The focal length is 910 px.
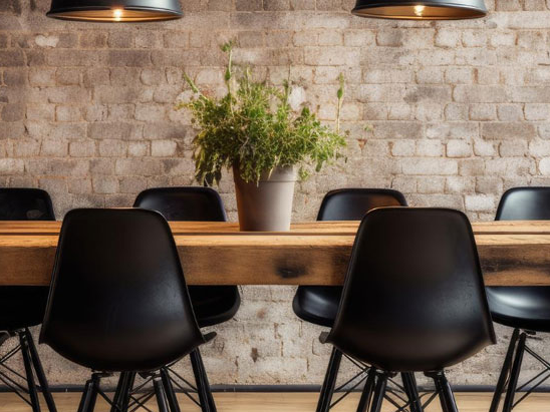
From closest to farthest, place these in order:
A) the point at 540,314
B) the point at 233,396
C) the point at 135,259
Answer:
the point at 135,259 < the point at 540,314 < the point at 233,396

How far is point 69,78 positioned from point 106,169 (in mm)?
490

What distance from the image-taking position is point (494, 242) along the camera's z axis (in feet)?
9.37

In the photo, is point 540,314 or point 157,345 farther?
point 540,314

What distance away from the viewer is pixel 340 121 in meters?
4.53

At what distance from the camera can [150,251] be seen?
2.64m

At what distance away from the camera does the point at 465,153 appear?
455 centimetres

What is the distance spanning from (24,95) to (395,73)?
1.85 m

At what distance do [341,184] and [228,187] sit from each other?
1.87 feet

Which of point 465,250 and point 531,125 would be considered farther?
point 531,125

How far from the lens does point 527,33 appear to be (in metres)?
4.54

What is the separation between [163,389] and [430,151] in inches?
80.3

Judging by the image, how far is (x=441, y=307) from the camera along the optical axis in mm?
2690

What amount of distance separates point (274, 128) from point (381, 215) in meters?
0.62

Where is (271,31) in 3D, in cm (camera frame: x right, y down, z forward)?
(-2, -87, 452)

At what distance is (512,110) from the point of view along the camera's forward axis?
455 cm

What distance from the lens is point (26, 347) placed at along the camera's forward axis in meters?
3.53

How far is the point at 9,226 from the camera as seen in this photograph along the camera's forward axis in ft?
11.4

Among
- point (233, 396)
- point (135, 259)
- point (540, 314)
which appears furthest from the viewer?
point (233, 396)

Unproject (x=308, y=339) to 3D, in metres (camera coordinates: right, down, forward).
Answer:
(0.17, 0.67, 4.56)

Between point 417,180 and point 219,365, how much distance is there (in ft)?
4.43

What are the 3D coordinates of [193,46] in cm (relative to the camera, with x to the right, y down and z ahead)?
(-41, -79, 452)

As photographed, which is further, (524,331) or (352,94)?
(352,94)
